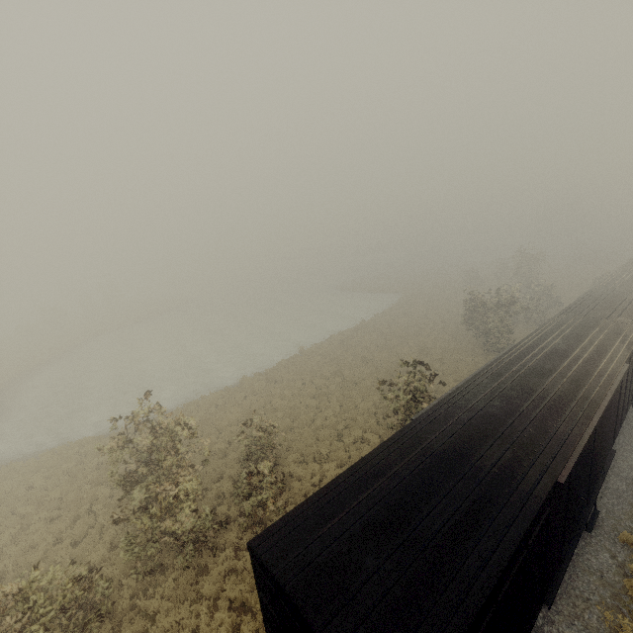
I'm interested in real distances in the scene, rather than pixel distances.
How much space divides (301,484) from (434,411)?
328 inches

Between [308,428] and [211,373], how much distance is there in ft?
49.7

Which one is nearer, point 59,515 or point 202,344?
point 59,515

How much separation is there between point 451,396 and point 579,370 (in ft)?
15.0

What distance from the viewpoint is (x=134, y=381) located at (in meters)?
29.8

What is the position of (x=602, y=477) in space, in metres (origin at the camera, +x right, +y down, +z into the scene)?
(9.84, 5.52, 10.88)

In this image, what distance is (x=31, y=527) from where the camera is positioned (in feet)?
43.4

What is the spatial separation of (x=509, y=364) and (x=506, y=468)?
19.2ft

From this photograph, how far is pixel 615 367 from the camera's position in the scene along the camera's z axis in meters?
10.9

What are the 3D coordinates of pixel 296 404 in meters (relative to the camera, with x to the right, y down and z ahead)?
(-1.33, 5.76, 20.83)

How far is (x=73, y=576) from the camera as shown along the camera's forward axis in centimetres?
895

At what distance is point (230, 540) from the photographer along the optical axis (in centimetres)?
1186

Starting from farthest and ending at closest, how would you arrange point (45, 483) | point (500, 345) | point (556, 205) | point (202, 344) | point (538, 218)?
point (538, 218) > point (556, 205) > point (202, 344) > point (500, 345) > point (45, 483)

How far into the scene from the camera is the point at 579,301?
18.8 meters

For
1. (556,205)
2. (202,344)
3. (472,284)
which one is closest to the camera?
(202,344)

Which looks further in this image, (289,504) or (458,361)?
(458,361)

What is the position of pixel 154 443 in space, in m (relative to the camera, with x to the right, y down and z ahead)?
(-5.95, 4.68, 11.65)

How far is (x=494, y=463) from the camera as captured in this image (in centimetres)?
705

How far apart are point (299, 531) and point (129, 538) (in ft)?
26.5

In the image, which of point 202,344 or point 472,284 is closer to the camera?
point 202,344

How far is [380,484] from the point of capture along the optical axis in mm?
6848

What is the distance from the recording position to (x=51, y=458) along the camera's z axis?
18.6 metres
